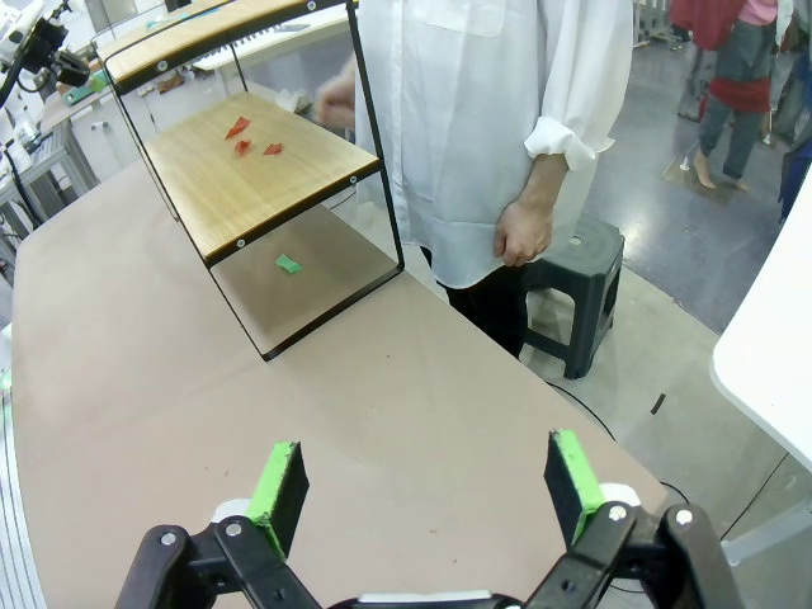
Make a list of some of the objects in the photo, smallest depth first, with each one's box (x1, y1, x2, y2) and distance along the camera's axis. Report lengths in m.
1. white table: [712, 179, 812, 565], 0.412 m
2. white table: [0, 164, 665, 609], 0.492 m
3. green paper scrap: [275, 255, 302, 274], 0.617 m
4. dark plastic stool: [525, 214, 624, 379], 1.110 m

